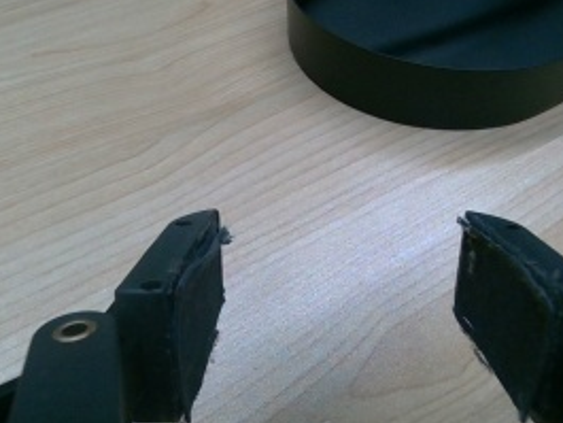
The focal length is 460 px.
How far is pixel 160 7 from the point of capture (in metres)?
0.267

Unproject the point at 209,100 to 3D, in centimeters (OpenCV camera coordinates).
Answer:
(-3.3, -5.1, 21.6)

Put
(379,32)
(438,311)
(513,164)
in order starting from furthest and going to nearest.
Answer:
1. (379,32)
2. (513,164)
3. (438,311)

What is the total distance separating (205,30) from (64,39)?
0.075 m

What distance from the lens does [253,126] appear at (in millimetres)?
204

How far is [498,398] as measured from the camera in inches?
5.15

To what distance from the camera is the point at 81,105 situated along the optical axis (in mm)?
217

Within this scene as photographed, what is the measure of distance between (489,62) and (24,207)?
0.715 feet

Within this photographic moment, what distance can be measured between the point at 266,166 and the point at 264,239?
3.6 cm

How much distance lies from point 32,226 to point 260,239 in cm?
8.6

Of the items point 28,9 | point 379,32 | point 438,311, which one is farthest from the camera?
point 28,9

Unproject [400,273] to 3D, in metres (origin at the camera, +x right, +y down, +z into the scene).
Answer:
(0.041, 0.021, 0.157)

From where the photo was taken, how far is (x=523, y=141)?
0.633 feet

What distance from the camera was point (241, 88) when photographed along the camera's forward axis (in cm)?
22.1

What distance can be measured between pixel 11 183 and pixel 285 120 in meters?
0.116

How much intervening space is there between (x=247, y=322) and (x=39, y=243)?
8.4cm

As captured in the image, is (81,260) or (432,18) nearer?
(81,260)

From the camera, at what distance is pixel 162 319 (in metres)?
0.073

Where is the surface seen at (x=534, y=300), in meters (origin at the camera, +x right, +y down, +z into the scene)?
(0.041, 0.014, 0.073)

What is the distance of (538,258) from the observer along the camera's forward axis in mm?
78

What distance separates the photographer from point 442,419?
0.128 m

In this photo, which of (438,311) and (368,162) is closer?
(438,311)

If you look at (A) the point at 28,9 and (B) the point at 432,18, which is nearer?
(B) the point at 432,18
